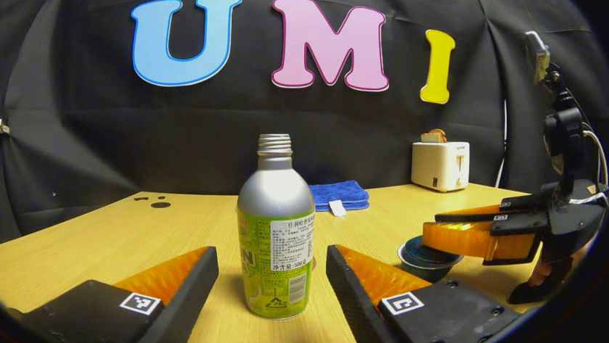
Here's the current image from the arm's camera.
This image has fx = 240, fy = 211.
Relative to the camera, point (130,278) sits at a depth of 8.1 centimeters.
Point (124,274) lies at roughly 17.7 centimeters from the camera.
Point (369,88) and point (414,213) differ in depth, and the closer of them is point (414,213).
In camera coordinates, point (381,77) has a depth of 49.3 centimeters.
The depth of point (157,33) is 34.1 centimeters.
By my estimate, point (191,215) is 38.5 centimeters from the camera.
